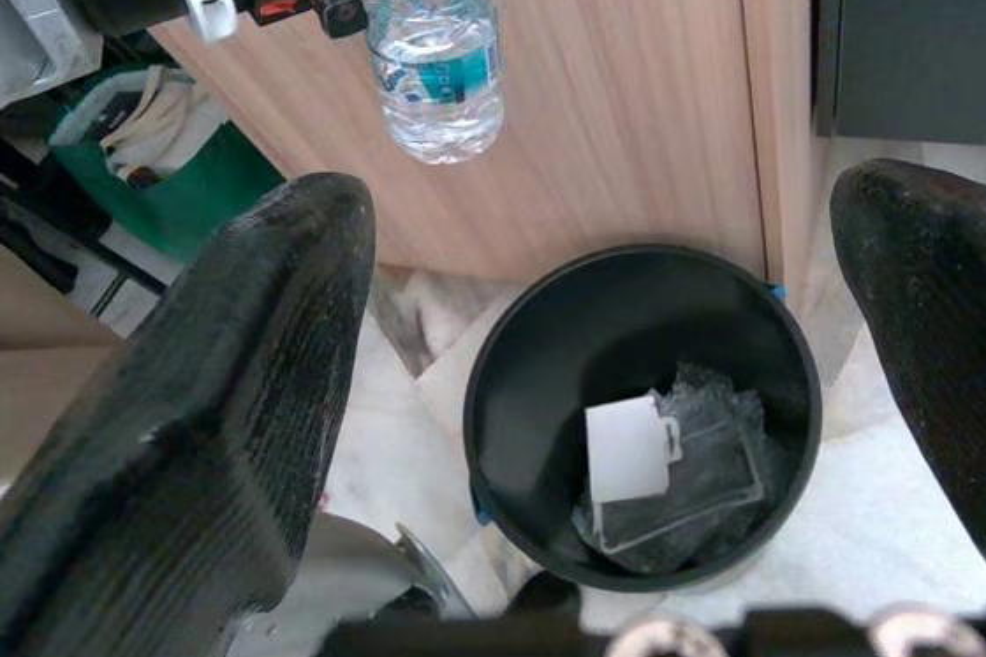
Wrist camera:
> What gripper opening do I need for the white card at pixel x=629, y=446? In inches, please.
3.0 in
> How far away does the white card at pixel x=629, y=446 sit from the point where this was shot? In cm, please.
66.7 cm
